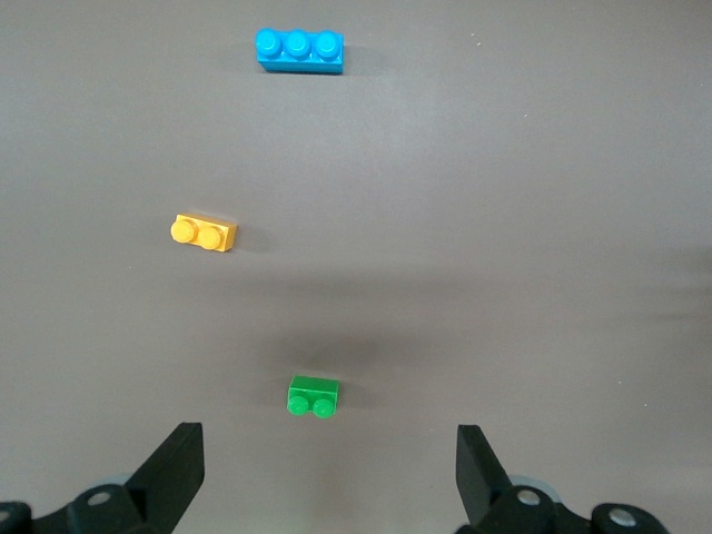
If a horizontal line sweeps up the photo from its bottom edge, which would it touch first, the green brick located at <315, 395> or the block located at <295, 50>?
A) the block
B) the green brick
B
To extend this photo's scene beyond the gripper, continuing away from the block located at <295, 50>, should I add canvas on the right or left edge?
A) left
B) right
B
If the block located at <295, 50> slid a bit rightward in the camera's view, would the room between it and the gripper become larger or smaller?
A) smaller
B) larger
A
